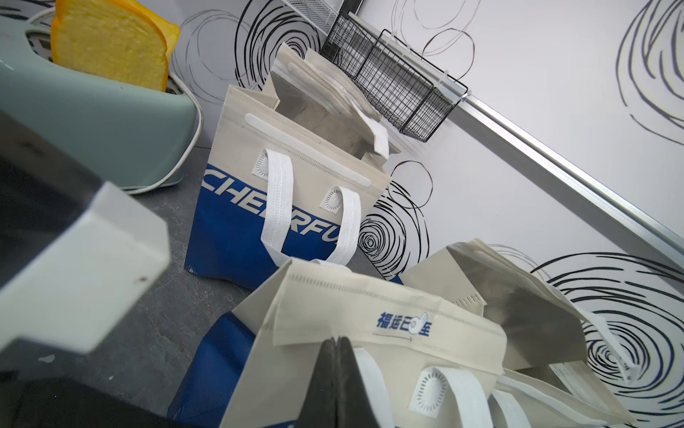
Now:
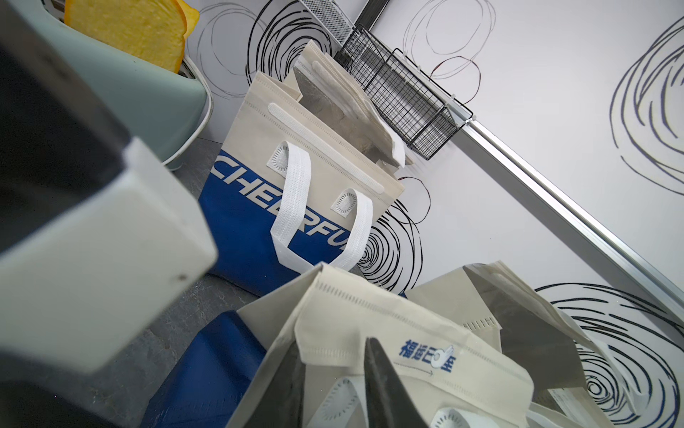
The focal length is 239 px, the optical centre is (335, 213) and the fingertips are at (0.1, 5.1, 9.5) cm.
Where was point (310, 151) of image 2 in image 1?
[291, 154]
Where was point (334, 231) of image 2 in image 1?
[327, 228]
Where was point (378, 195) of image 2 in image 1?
[366, 188]
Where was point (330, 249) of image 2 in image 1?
[324, 246]
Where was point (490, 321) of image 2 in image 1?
[475, 298]
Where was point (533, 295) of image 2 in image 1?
[518, 270]
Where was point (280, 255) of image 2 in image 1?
[274, 258]
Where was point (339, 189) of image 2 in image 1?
[325, 187]
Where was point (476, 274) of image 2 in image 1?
[461, 253]
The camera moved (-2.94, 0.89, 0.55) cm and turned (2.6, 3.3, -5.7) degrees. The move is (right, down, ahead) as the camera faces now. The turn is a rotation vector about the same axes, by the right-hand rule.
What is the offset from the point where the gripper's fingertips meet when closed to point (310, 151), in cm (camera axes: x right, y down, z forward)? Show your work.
In image 1: (291, 154)
Lens distortion: small
Corrected for the turn = (291, 154) rotated by (-2.6, -3.3, 5.7) degrees = (283, 160)
Disparity in x = 283 − 310 = -27 px
Pixels from centre = 283 − 335 = -52 px
Depth = (focal length × move right − pixels from centre × move ahead) ÷ disparity = (239 × (-2.94) − (-52) × 0.55) ÷ (-27) = (-702.66 − (-28.6)) ÷ (-27) = -674.06 ÷ (-27) = 25.0 cm
Right of the camera ≈ -2.6 cm
Down from the camera ≈ -6.0 cm
Offset = (right, down, depth) − fingertips = (-2.6, -6.0, 25.0) − (0.1, 5.1, 9.5) = (-2.7, -11.1, 15.5) cm
Would closing now pinch that exact spot? no
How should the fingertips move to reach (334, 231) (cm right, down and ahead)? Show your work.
In image 1: (327, 228)
Lens distortion: small
Corrected for the turn = (327, 228) rotated by (-2.6, -3.3, 5.7) degrees = (311, 237)
Disparity in x = 311 − 334 = -23 px
Pixels from centre = 311 − 335 = -24 px
Depth = (focal length × move right − pixels from centre × move ahead) ÷ disparity = (239 × (-2.94) − (-24) × 0.55) ÷ (-23) = (-702.66 − (-13.2)) ÷ (-23) = -689.46 ÷ (-23) = 30.0 cm
Right of the camera ≈ 0.0 cm
Down from the camera ≈ 2.1 cm
Offset = (right, down, depth) − fingertips = (0.0, 2.1, 30.0) − (0.1, 5.1, 9.5) = (-0.1, -3.0, 20.5) cm
Would closing now pinch that exact spot? no
